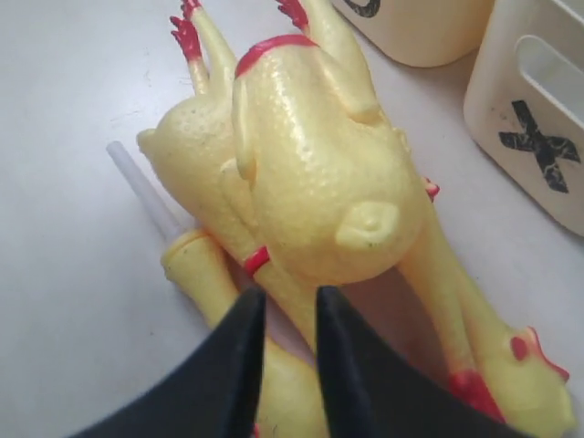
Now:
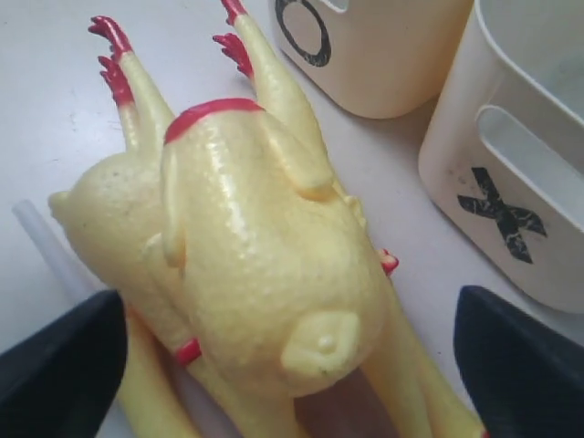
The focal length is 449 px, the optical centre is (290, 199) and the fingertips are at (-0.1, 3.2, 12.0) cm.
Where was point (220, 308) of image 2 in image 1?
[286, 200]
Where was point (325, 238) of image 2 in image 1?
[371, 148]
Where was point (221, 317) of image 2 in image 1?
[287, 207]
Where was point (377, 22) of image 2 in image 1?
out of view
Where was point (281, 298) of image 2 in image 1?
[335, 189]
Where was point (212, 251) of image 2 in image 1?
[278, 157]
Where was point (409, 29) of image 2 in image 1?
out of view
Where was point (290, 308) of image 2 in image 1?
[342, 197]
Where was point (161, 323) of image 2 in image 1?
[233, 238]
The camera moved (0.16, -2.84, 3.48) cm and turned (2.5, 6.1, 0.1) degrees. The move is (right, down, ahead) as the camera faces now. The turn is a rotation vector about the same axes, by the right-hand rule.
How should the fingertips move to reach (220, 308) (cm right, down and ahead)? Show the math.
Same point in image 1: (286, 200)
Lens distortion: small
With the camera's turn undone = (286, 200) rotated by (-2.5, -6.1, -0.1) degrees = (238, 220)
Shift in y = 220 - 308 = -88 px
Pixels from centre = 220 - 199 = 21 px
Depth = (focal length * move down - pixels from centre * move ahead) / shift = (449 * (-2.84) - 21 * 3.48) / (-88) = (-1275.16 - 73.08) / (-88) = -1348.24 / (-88) = 15.3 cm
Right of the camera = (x - centre x) * depth / focal length = (220 - 290) * 15.3 / 449 = -2.4 cm
Down from the camera = (y - centre y) * depth / focal length = (308 - 199) * 15.3 / 449 = 3.7 cm
Offset = (right, down, depth) - fingertips = (-2.4, 3.7, 15.3) - (-0.1, 3.2, 12.0) = (-2.3, 0.5, 3.3) cm
Would the fingertips close on that exact spot? no
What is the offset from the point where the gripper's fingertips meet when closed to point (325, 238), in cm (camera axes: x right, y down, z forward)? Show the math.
Same point in image 1: (371, 148)
Lens distortion: small
With the camera's turn undone = (371, 148) rotated by (-2.5, -6.1, -0.1) degrees = (322, 168)
Shift in y = 168 - 238 = -70 px
Pixels from centre = 168 - 199 = -31 px
Depth = (focal length * move down - pixels from centre * move ahead) / shift = (449 * (-2.84) - (-31) * 3.48) / (-70) = (-1275.16 - (-107.88)) / (-70) = -1167.28 / (-70) = 16.7 cm
Right of the camera = (x - centre x) * depth / focal length = (325 - 290) * 16.7 / 449 = 1.3 cm
Down from the camera = (y - centre y) * depth / focal length = (238 - 199) * 16.7 / 449 = 1.5 cm
Offset = (right, down, depth) - fingertips = (1.3, 1.5, 16.7) - (-0.1, 3.2, 12.0) = (1.4, -1.7, 4.7) cm
Would the fingertips close on that exact spot? no
